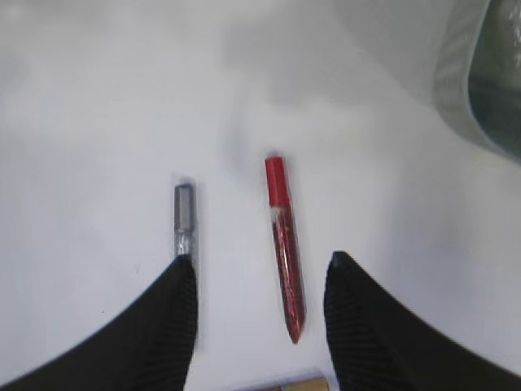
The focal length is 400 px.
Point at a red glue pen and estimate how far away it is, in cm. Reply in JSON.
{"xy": [282, 243], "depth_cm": 26.0}
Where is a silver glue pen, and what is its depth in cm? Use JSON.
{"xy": [183, 219], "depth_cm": 26.8}
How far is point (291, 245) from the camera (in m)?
0.263
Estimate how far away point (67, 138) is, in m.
0.282
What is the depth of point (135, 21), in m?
0.266
